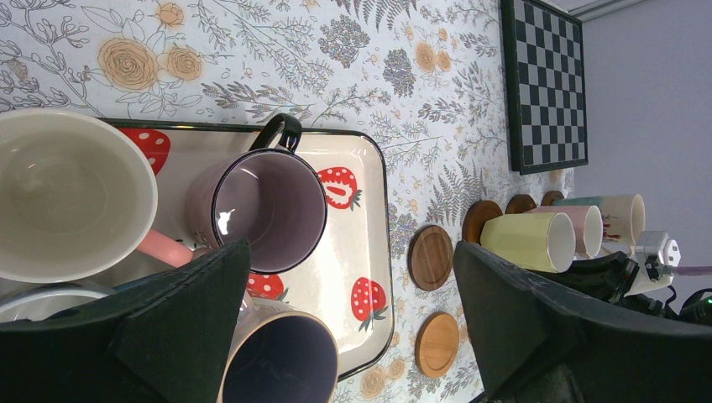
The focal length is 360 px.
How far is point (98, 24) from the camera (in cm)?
26.4
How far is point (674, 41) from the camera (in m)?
0.707
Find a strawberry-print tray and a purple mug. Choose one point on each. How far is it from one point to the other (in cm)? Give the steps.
Strawberry-print tray: pixel (334, 287), depth ≈ 39.7 cm
Purple mug: pixel (255, 201), depth ≈ 33.3 cm
Gap across the image ≈ 11.7 cm
Depth gap = 39.7 - 33.3 = 6.4 cm
Total distance = sqrt(gap across the image^2 + depth gap^2) = sqrt(11.7^2 + 6.4^2) = 13.3 cm
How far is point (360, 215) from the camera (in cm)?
41.8
